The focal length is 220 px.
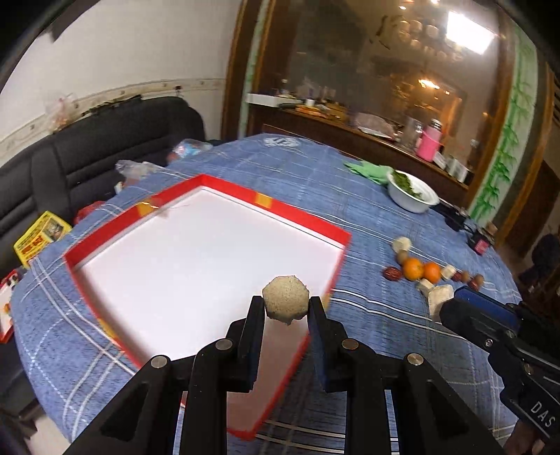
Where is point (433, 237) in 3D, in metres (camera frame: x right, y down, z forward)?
(0.315, -0.024, 0.366)

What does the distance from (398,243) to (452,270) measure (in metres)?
0.11

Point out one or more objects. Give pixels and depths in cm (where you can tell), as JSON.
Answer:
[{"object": "dark sofa", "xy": [105, 147]}, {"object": "blue checked cloth", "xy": [314, 182]}, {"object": "red tray", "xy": [223, 184], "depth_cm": 33.0}]

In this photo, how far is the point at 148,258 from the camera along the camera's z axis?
21.5cm

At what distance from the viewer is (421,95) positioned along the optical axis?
65.2cm

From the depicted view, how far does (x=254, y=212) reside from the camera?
32.1 cm

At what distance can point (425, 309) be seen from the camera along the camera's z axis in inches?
9.21

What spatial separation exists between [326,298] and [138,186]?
369 millimetres

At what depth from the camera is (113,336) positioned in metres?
0.12

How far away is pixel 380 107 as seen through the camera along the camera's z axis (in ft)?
2.72

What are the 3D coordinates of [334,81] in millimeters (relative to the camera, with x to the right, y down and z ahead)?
(292, -920, 899)

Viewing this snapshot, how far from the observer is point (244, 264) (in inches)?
9.41

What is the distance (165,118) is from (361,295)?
4.184 feet

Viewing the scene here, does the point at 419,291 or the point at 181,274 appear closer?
the point at 181,274

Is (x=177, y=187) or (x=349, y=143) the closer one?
(x=177, y=187)

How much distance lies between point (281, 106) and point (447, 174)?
82.4 cm

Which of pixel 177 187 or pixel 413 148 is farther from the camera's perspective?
pixel 413 148

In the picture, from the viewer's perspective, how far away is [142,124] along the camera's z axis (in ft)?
2.71
